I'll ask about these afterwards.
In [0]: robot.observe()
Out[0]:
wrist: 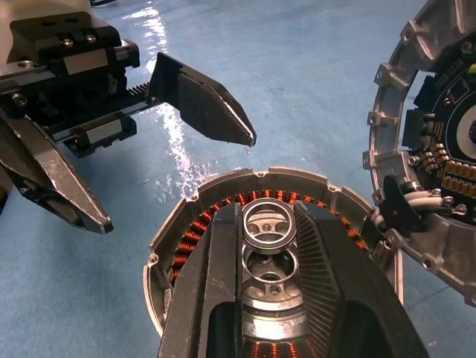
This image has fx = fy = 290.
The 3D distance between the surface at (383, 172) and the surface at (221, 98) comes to 7 cm.
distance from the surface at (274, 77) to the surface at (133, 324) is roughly 24 cm
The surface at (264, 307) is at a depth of 9 cm.
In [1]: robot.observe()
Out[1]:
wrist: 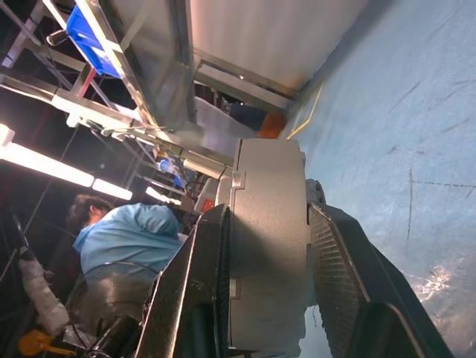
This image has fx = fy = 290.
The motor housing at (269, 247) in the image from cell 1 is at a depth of 9 cm.
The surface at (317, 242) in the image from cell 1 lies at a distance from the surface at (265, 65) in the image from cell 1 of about 94 cm.
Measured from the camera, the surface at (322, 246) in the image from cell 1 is 8 cm away.
